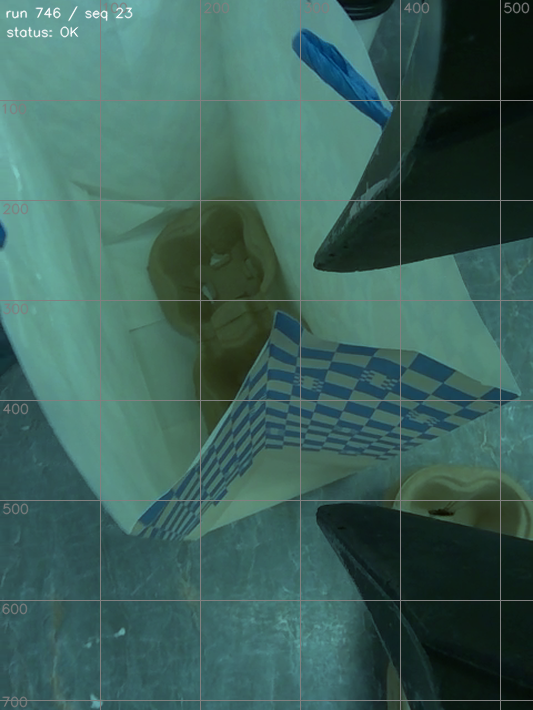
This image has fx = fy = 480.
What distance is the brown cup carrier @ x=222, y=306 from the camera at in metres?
about 0.388 meters
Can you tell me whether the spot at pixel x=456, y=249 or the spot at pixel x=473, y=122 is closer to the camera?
the spot at pixel x=473, y=122
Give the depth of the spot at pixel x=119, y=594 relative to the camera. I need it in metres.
about 0.355 meters
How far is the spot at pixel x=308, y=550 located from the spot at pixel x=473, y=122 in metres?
about 0.363 meters
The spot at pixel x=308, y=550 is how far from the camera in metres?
about 0.376 meters
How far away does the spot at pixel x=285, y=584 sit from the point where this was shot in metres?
about 0.366 meters
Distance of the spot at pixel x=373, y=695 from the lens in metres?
about 0.344 meters
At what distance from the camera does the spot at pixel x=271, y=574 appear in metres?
about 0.368 meters
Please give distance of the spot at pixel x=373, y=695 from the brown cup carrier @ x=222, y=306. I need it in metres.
about 0.320 meters
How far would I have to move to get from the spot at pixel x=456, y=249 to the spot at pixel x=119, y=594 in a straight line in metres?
about 0.351 meters
